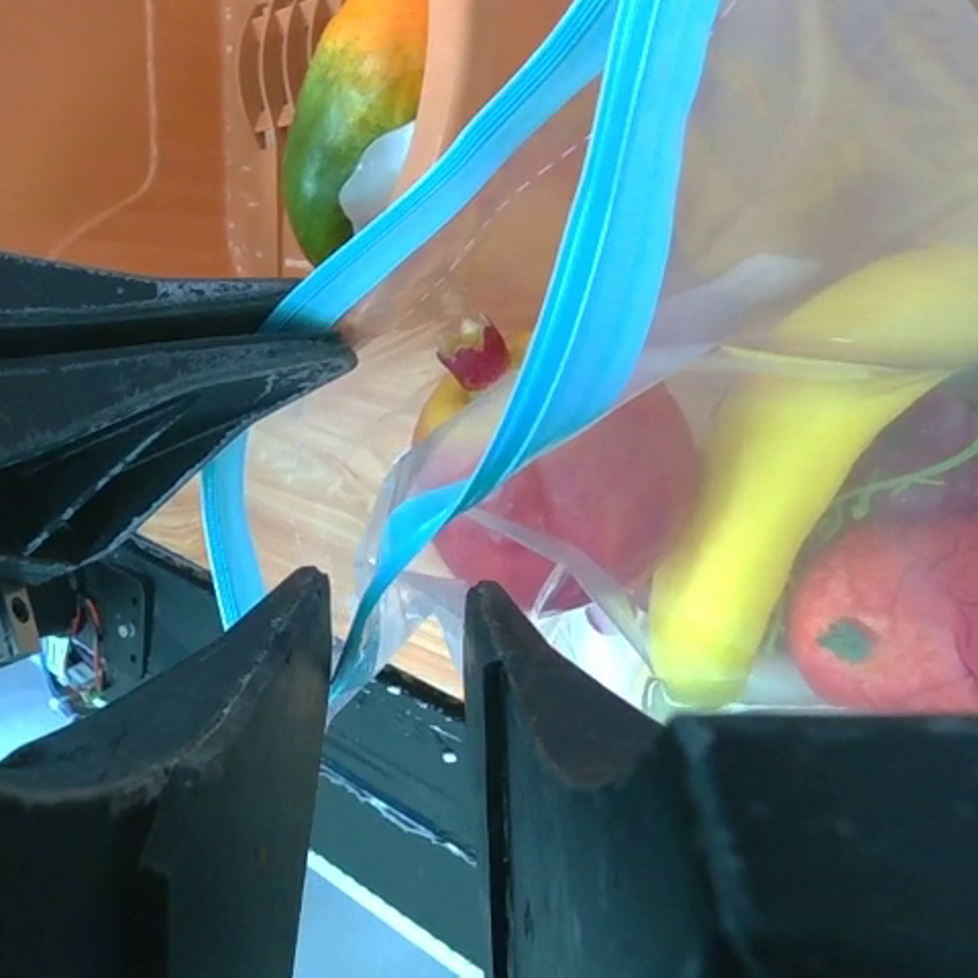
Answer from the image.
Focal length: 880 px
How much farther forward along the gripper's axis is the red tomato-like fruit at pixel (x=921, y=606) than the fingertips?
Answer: 0.038 m
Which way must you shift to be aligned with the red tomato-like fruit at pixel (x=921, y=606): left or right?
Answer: Right
